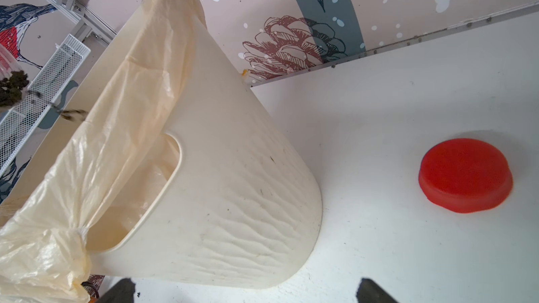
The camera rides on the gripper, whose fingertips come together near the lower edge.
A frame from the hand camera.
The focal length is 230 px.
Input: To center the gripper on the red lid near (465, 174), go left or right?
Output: Right
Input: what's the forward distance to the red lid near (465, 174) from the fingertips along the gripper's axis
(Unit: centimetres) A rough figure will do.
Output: 14 centimetres
